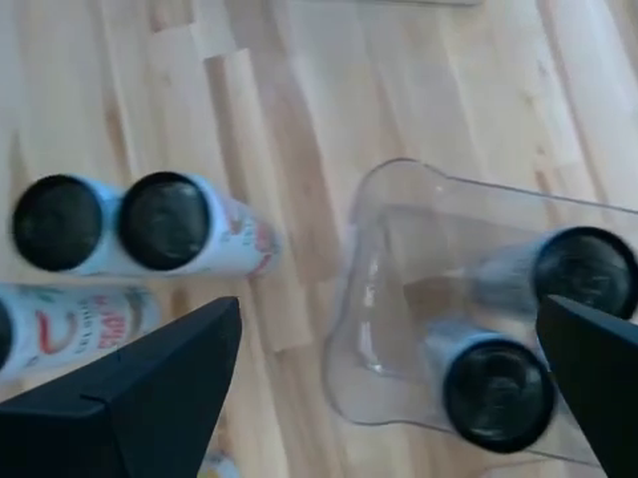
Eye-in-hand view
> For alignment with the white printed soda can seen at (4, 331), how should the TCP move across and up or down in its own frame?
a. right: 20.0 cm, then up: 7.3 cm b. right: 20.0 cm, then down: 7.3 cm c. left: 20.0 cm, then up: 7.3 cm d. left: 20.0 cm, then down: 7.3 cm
d
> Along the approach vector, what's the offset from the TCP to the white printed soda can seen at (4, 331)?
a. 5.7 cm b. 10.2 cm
b
